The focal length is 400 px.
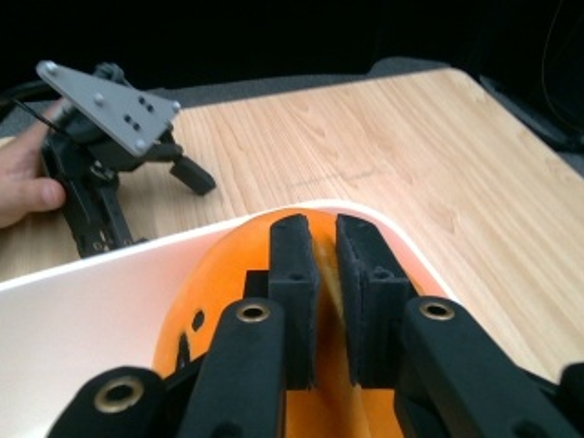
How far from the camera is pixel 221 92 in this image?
1393 millimetres

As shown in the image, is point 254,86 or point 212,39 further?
point 254,86

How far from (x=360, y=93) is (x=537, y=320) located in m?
0.317

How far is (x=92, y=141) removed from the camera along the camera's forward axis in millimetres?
258

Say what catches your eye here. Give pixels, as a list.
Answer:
- toy (214, 274)

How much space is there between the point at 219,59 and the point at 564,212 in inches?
48.02

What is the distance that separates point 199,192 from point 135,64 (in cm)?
113.2

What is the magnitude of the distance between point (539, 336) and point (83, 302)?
32.0 centimetres

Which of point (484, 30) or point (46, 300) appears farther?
point (484, 30)

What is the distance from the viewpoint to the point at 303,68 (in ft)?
4.786

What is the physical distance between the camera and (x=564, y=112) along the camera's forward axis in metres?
1.431

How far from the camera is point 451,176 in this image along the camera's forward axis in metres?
0.414

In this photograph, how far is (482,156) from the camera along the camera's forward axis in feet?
1.438

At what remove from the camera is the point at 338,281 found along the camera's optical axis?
0.097 meters

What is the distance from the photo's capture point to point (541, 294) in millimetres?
333

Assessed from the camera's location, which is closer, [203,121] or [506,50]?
[203,121]

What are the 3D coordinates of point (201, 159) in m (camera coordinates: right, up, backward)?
(-0.093, 0.061, -0.406)

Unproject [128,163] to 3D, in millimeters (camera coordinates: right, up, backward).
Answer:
(-124, 42, -298)
